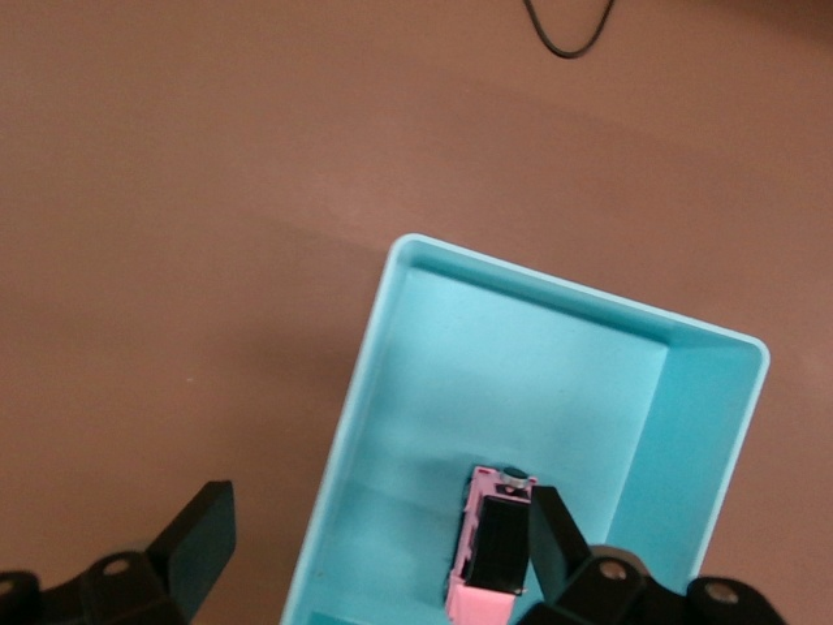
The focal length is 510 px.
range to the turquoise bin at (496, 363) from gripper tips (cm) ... 25.3
